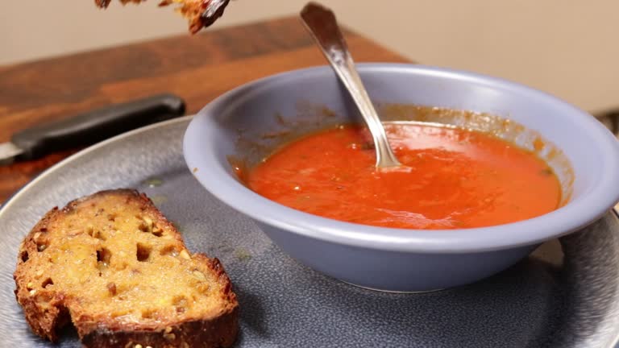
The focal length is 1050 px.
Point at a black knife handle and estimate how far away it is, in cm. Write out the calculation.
Position in the image: (96, 125)
Opposite edges: (17, 146), (183, 101)
Apparent span = sqrt((183 - 17)^2 + (146 - 101)^2) = 172 px
Physical span: about 9.5 cm
Depth = focal length * physical span / apparent span = 1050 * 9.5 / 172 = 58.0 cm
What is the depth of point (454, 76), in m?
0.547
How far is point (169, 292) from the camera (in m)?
0.439
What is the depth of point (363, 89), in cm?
54.1
